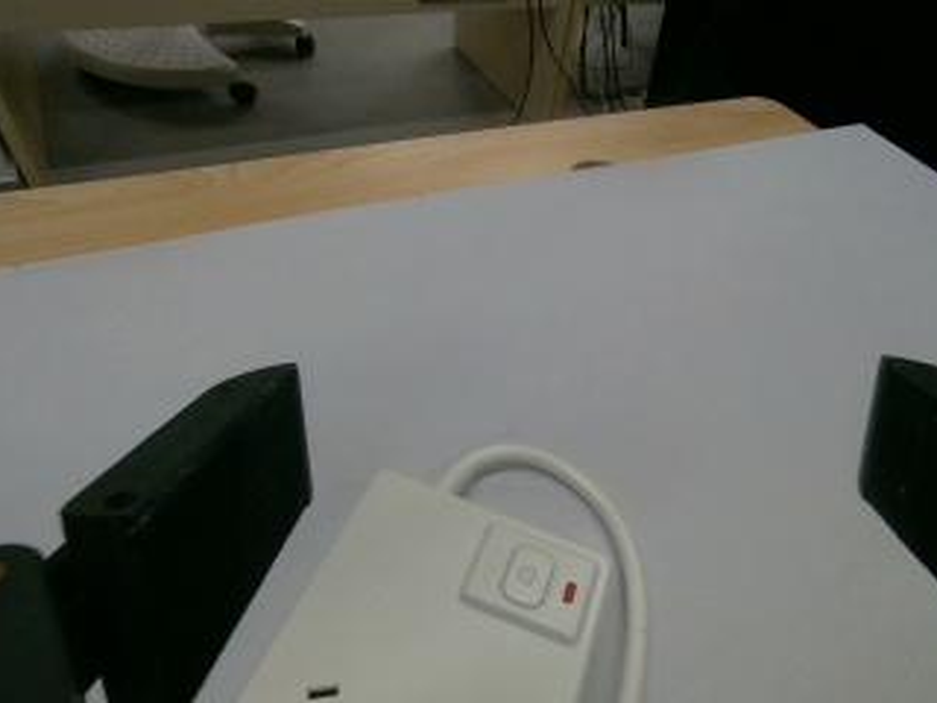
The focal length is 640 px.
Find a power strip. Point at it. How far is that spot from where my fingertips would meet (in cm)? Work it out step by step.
Where the fingertips would meet: at (572, 394), depth ≈ 11.4 cm
Power strip: at (446, 616), depth ≈ 18.6 cm
Forward = object depth − fingertip depth = 18.6 − 11.4 = 7.2 cm
Right of the fingertips ≈ -3.1 cm
Down from the fingertips ≈ 7.0 cm
Distance = √(forward² + right² + down²) = √(7.2² + (-3.1)² + 7.0²) = 10.5 cm
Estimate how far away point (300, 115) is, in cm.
163.0
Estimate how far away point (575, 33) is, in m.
1.54
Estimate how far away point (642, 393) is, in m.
0.29
